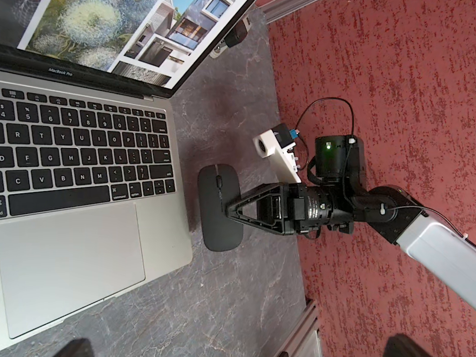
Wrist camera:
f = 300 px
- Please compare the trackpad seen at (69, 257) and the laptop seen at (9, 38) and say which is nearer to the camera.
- Looks like the laptop.
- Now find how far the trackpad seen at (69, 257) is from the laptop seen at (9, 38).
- Roughly 180 mm in a straight line.
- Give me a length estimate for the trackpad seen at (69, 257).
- About 131 mm.
